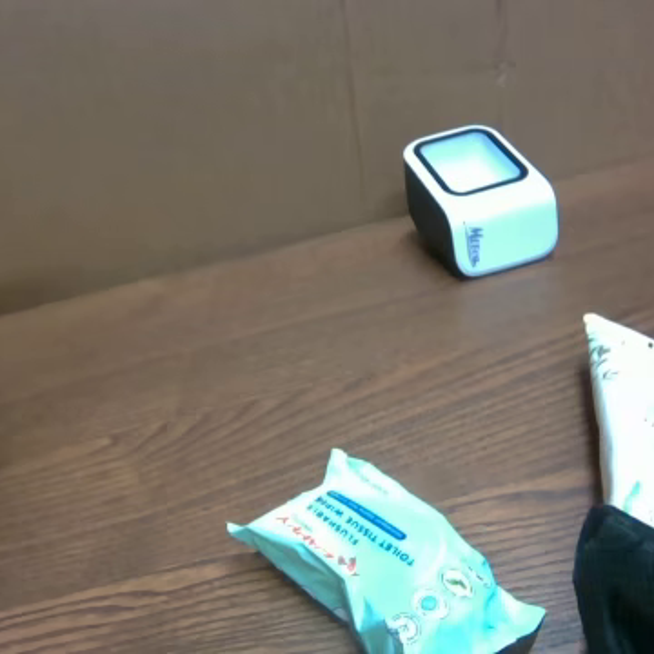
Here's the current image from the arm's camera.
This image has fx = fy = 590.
**Question:** how far is the packet located at (366,545) in front of gripper along the direction its pointing
Tell me briefly.
**Answer:** About 0.112 m, forward only.

**Question:** Should the TCP slide left or right to align with the packet located at (366,545)? Answer in a sentence.
**Answer:** For the packet located at (366,545), it's right.

**Question:** In the wrist cam, what up/down offset separates the end effector's pointing axis from the packet located at (366,545)? Tell me briefly.
**Answer:** Should be 0.119 m down.

